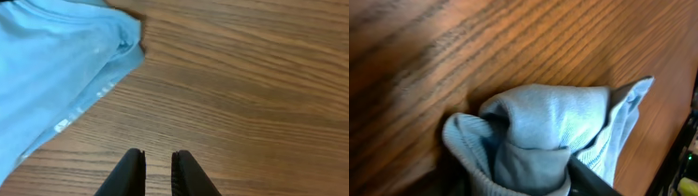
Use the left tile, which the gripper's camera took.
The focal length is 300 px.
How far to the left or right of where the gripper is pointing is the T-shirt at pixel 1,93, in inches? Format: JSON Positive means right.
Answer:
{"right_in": -6.1}
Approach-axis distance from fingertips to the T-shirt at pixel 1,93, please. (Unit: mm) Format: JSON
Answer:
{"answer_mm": 182}
